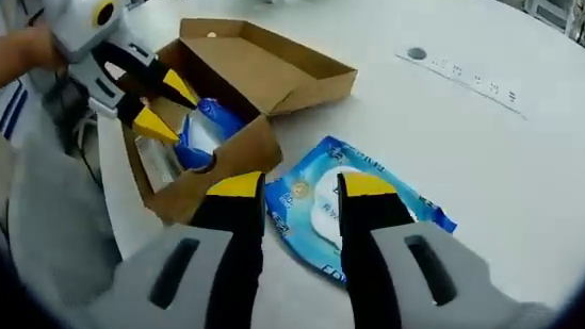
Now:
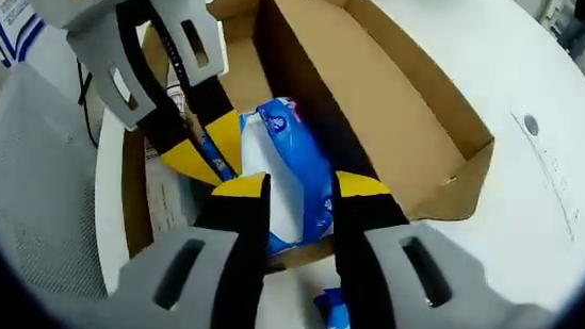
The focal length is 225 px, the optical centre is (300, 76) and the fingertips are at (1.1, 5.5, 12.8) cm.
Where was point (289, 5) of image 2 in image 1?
[200, 48]
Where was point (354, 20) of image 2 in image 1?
[248, 42]
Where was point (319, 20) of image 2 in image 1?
[223, 51]
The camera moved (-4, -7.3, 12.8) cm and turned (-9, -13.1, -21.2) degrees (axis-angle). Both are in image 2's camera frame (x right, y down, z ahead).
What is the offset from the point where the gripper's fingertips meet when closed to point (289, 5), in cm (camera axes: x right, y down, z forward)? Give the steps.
Same point in image 1: (200, 48)
Lens distortion: too large to triangulate
Depth by eye ≈ 24.3 cm
Right of the camera ≈ -1.2 cm
Down from the camera ≈ -7.9 cm
From the fingertips = (right, down, depth) - fingertips = (-1.2, -7.9, 24.3) - (1.1, 5.5, 12.8) = (-2.3, -13.4, 11.5) cm
Between the fingers? no
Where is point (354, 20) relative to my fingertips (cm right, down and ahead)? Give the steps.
Same point in image 1: (248, 42)
Lens distortion: too large to triangulate
Depth by eye ≈ 32.7 cm
Right of the camera ≈ 8.2 cm
Down from the camera ≈ -8.4 cm
From the fingertips = (right, down, depth) - fingertips = (8.2, -8.4, 32.7) - (1.1, 5.5, 12.8) = (7.1, -13.9, 19.9) cm
Between the fingers? no
